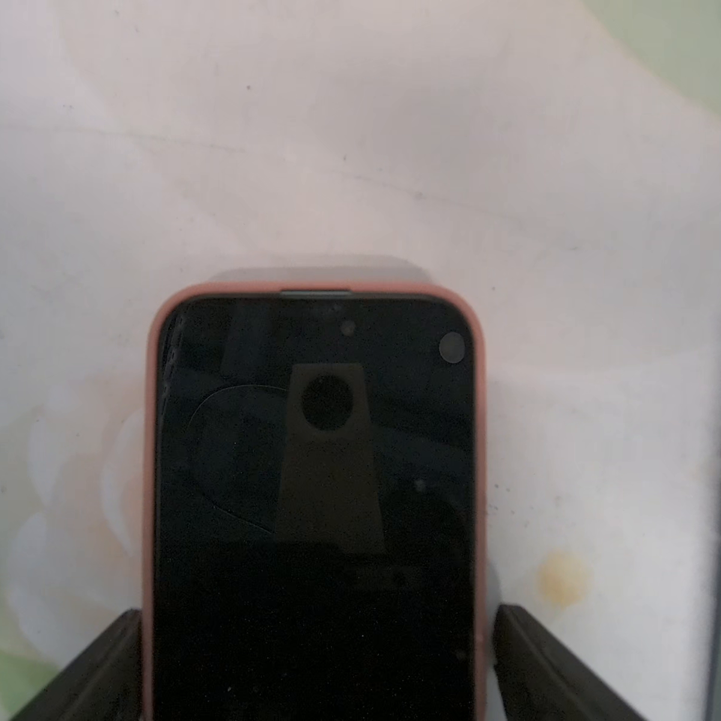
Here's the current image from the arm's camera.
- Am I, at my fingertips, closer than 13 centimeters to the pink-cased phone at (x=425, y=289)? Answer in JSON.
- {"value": true}
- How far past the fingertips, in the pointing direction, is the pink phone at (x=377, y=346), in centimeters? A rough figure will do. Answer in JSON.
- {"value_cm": 2}
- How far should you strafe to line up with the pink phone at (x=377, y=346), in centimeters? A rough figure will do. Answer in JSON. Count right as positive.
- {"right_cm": 1}
